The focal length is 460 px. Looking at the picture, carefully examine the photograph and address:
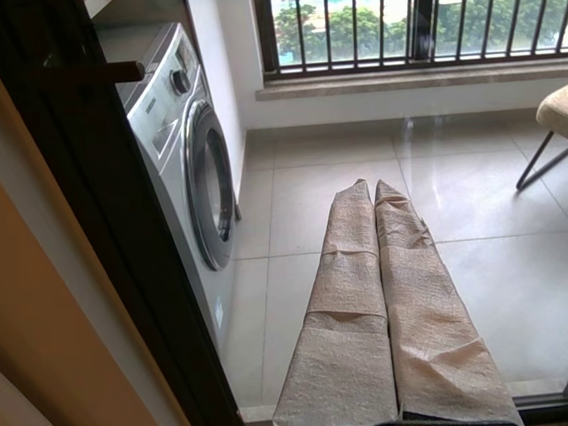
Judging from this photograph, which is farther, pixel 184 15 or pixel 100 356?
pixel 184 15

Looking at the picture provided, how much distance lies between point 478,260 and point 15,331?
1.348 metres

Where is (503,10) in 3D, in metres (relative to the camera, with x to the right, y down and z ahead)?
(0.961, -0.883, 1.934)

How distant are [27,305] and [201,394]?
17.28 inches

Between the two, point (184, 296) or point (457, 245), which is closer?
point (184, 296)

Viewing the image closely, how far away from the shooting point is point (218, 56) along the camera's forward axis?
174.1 cm

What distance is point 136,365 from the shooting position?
812 millimetres

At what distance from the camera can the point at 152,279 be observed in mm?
757

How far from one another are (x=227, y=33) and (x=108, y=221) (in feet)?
4.725

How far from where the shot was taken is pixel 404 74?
203.2 cm

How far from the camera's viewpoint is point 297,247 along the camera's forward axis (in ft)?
5.532

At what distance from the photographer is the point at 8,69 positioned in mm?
540

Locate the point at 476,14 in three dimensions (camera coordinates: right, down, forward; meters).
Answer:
(0.844, -0.868, 1.952)

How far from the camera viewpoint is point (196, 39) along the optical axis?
1.421m

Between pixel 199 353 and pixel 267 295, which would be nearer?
pixel 199 353

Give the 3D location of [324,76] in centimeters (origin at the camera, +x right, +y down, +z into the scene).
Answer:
(18.9, -61.3, 209.7)

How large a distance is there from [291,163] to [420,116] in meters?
0.662

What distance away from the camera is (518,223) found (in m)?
1.625

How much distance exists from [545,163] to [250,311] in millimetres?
1341

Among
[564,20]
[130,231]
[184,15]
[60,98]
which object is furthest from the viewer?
[564,20]

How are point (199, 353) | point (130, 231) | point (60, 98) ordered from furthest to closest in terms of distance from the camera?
point (199, 353)
point (130, 231)
point (60, 98)

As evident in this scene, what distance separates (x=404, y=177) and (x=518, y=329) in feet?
2.553

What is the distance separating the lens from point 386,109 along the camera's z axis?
212.1 cm
